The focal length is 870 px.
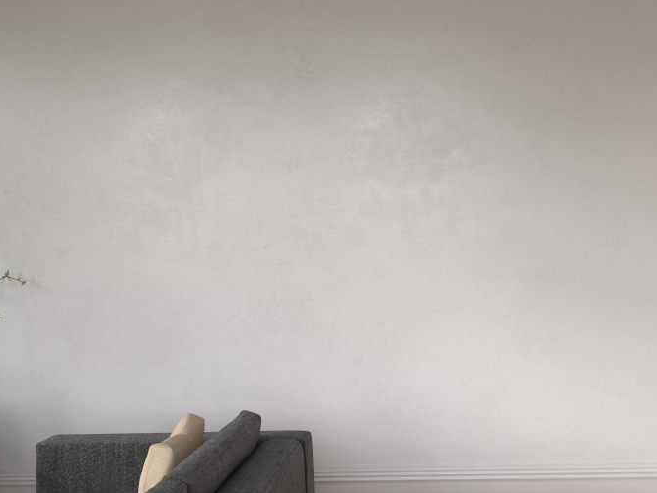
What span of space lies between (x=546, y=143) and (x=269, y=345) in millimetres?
1905

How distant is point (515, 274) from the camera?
478cm

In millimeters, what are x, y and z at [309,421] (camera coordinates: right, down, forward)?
(-108, 987, 4932)

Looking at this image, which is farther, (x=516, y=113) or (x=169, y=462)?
(x=516, y=113)

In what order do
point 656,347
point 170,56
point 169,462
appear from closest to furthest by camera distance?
1. point 169,462
2. point 656,347
3. point 170,56

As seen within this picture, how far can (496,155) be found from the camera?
4795mm

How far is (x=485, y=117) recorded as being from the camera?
480cm

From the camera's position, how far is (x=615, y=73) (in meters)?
4.71

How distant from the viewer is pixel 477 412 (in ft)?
15.8

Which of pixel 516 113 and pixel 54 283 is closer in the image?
pixel 516 113

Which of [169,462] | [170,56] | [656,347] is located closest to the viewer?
[169,462]

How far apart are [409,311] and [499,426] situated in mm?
803

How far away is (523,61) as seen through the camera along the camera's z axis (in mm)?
4773

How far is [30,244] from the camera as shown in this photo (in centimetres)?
514

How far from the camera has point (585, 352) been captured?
474 centimetres

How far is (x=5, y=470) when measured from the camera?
5.16 m

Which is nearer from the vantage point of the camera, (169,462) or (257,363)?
(169,462)

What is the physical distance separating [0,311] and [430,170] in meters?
2.63

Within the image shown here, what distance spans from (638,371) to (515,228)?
1.02m

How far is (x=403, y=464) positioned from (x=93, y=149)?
2525mm

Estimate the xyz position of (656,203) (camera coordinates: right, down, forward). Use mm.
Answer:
(1775, -232, 4686)

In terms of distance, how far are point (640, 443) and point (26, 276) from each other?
11.8 feet

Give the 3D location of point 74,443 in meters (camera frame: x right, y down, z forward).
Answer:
(-1.14, 0.88, 3.96)
